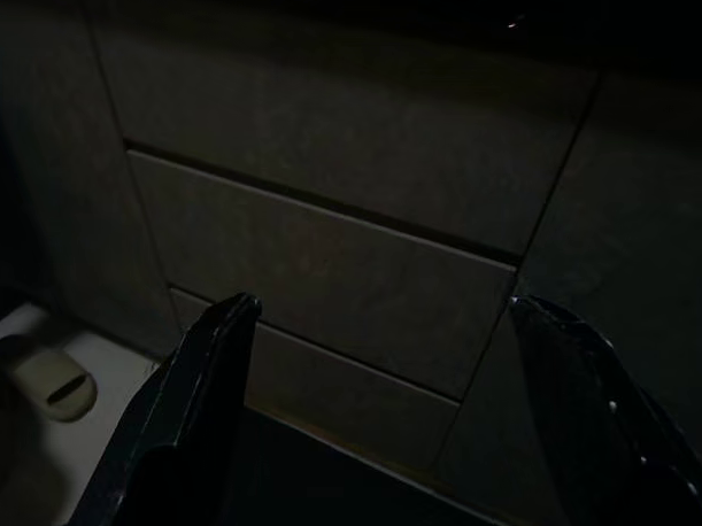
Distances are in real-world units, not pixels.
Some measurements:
The distance separating the spot at pixel <461, 372> and the spot at pixel <313, 288> is roughly 192 millimeters.
The spot at pixel <225, 226> and the spot at pixel <287, 362> are 228 millimeters apart.
Out of the spot at pixel <647, 284> and the spot at pixel <287, 362>, closest to the camera is the spot at pixel <647, 284>.
Seen from the camera, the spot at pixel <461, 372> lies further off than the spot at pixel <218, 309> by about 429 millimeters.
Looking at the spot at pixel <313, 288> and the spot at pixel <164, 48>, the camera sits closer to the spot at pixel <164, 48>.
Along the camera's viewing axis, the spot at pixel <225, 226> is 535 millimeters out.
